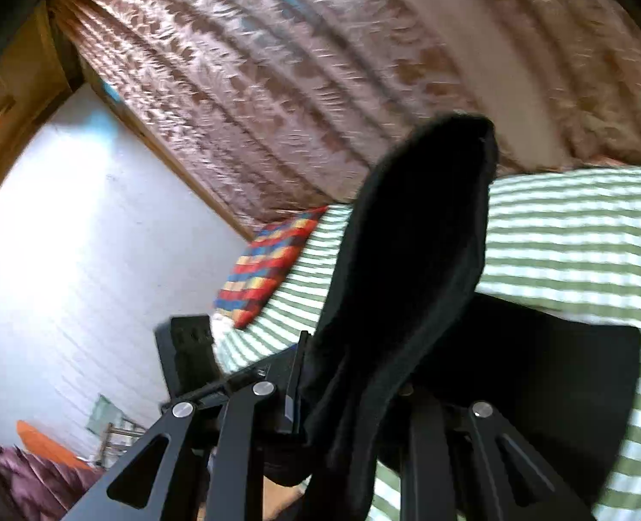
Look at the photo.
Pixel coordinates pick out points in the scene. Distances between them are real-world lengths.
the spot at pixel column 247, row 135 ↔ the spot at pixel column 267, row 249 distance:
36.7 centimetres
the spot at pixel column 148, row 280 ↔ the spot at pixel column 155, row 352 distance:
53.7 centimetres
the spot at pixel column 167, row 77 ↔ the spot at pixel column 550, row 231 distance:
96.7 centimetres
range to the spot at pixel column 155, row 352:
159.3 centimetres
